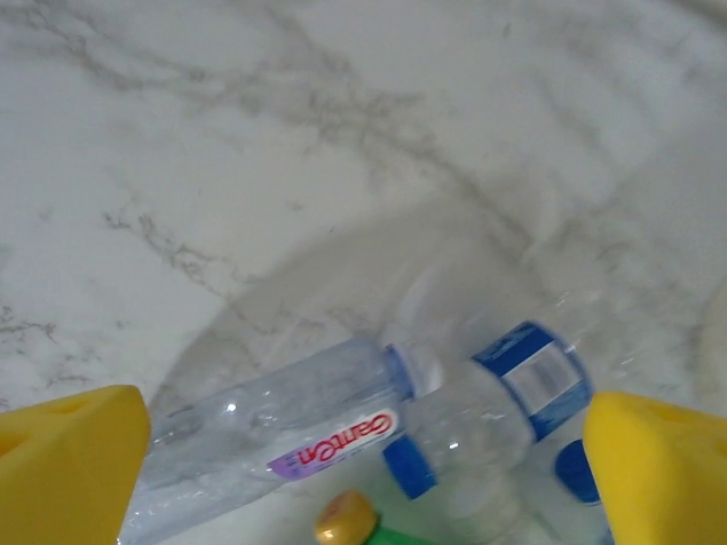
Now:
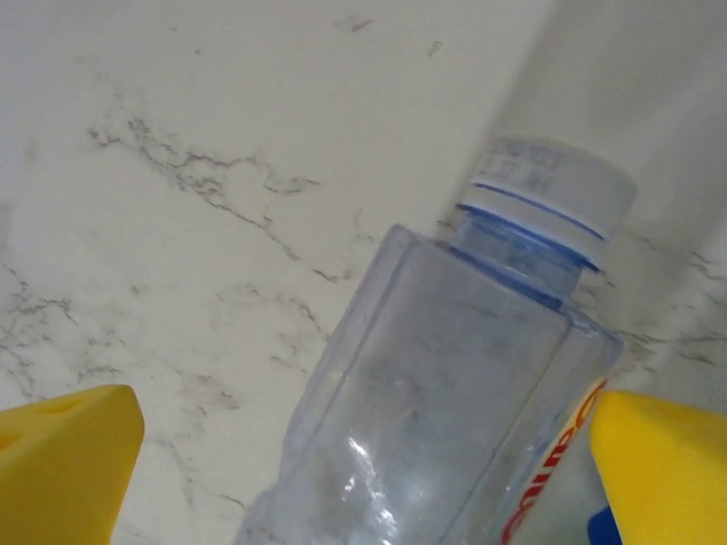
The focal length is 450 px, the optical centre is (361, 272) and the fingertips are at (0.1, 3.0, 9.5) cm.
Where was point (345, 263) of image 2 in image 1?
[273, 325]
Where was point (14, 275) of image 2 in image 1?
out of view
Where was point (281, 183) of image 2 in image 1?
[241, 276]
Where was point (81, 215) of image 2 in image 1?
[82, 268]
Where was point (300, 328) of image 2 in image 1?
[240, 358]
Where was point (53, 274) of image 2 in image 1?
[42, 304]
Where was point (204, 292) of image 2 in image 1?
[176, 332]
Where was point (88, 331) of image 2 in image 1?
[68, 349]
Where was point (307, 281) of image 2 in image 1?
[248, 332]
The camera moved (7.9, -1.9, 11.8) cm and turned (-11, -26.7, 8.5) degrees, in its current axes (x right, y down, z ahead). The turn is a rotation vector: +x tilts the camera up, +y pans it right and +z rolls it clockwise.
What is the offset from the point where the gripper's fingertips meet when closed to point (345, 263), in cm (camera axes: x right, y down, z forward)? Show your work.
In image 1: (273, 325)
Lens distortion: small
With the camera's turn undone = (273, 325) rotated by (11, 26.7, -8.5) degrees = (489, 234)
Parallax in x = 489 − 345 = 144 px
Pixels from centre = 489 − 361 = 128 px
Depth = (focal length × move right − pixels from centre × move ahead) / parallax = (450 × 7.9 − 128 × 11.8) / 144 = (3555 − 1510.4) / 144 = 2044.6 / 144 = 14.2 cm
Right of the camera = (x − centre x) × depth / focal length = (345 − 361) × 14.2 / 450 = -0.5 cm
Down from the camera = (y − centre y) × depth / focal length = (263 − 272) × 14.2 / 450 = -0.3 cm
From the fingertips = (right, down, depth) − fingertips = (-0.5, -0.3, 14.2) − (0.1, 3.0, 9.5) = (-0.6, -3.3, 4.7) cm
Is that point where the fingertips would close? no
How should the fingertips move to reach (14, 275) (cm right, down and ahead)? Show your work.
In image 1: out of view, so can't triangulate
Depth ≈ 18.7 cm
Right of the camera ≈ -14.6 cm
Down from the camera ≈ 0.1 cm
From the fingertips = (right, down, depth) − fingertips = (-14.6, 0.1, 18.7) − (0.1, 3.0, 9.5) = (-14.7, -2.9, 9.2) cm
Is that point where the fingertips would close? no
